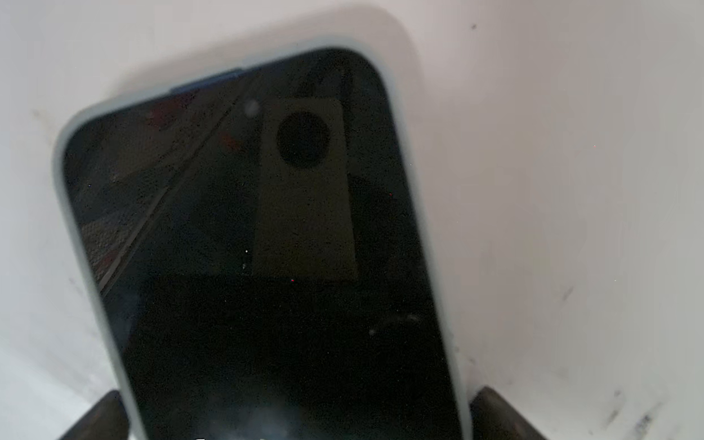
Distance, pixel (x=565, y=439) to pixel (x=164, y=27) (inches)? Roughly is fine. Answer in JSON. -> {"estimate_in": 5}
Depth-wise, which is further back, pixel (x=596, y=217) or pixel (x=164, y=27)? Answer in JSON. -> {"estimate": "pixel (x=596, y=217)"}
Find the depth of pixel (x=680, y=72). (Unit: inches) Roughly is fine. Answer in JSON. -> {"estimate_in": 4}
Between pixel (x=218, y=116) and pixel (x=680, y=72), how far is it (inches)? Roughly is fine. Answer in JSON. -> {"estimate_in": 4}
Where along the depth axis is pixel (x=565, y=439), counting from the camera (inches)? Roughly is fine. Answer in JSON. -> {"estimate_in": 4}
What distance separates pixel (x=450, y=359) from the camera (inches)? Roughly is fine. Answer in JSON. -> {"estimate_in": 4}
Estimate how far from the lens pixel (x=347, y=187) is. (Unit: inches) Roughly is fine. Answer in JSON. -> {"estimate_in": 3}
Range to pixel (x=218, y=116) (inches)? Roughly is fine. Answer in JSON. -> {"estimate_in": 3}
